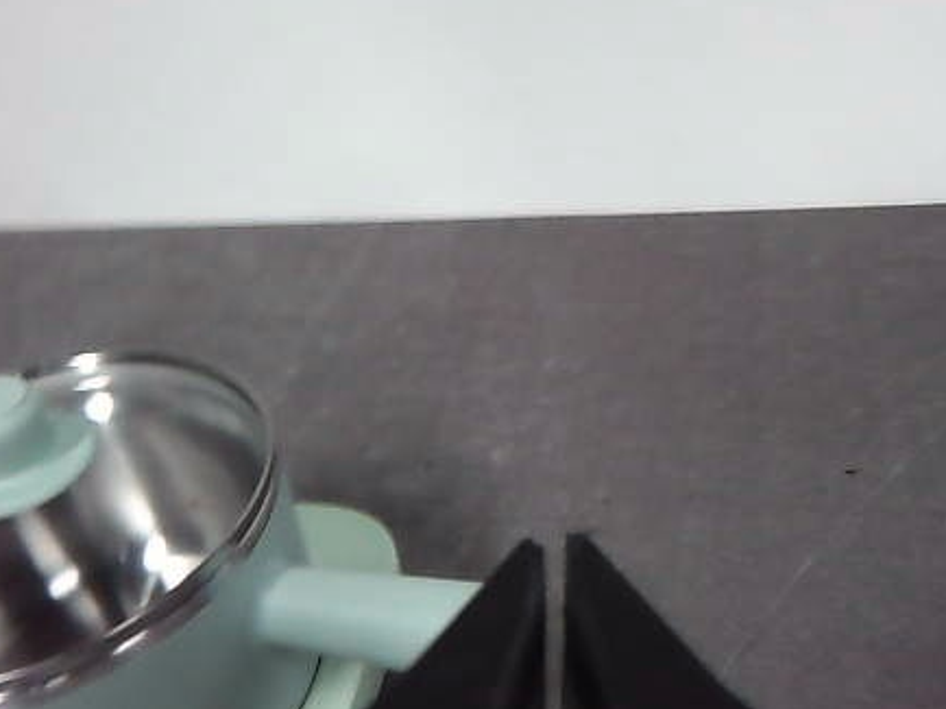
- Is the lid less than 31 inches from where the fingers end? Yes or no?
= Yes
